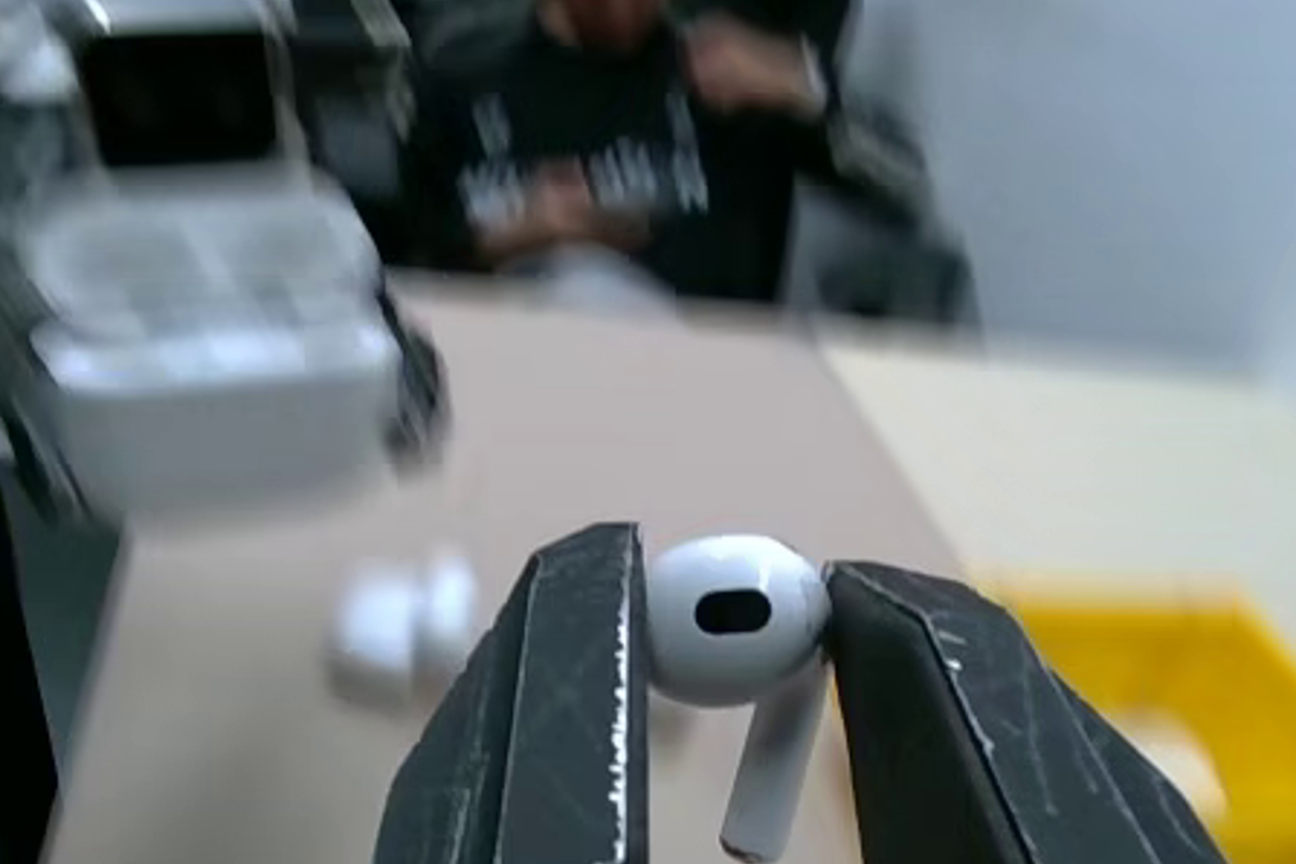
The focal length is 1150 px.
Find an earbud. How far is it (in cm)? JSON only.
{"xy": [737, 598], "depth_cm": 9.7}
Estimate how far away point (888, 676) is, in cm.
8.1
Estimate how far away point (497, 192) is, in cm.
109.0
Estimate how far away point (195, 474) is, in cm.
17.5
